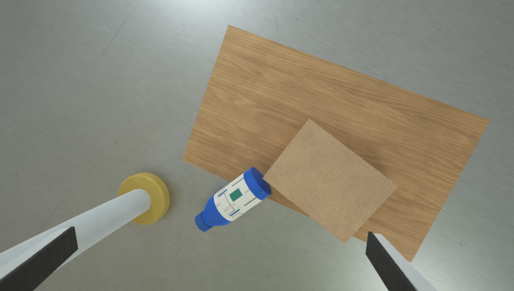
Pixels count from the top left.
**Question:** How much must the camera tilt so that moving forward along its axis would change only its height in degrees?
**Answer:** 12°

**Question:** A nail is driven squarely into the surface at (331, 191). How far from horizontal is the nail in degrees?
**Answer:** 90°

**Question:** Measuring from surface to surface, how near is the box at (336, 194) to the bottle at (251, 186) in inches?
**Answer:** 0.3in

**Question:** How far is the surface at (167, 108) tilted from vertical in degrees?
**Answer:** 90°

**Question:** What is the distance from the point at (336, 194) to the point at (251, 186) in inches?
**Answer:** 4.8in

